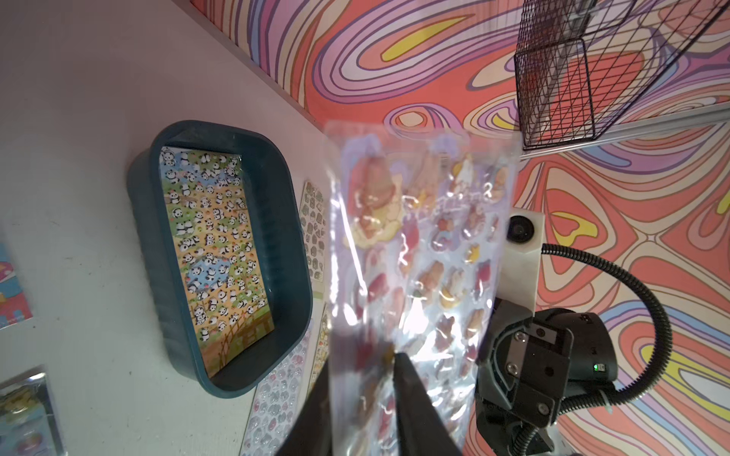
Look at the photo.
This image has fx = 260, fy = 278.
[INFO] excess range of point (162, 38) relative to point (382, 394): 183 mm
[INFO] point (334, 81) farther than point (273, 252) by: 113 mm
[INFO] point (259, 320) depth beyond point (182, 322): 129 mm
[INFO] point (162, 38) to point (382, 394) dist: 376 mm
